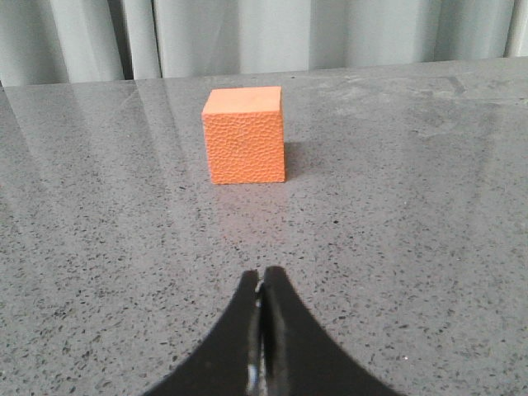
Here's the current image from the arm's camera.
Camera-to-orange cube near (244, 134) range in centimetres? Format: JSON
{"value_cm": 30.1}
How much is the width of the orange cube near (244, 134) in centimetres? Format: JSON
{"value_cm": 5.9}
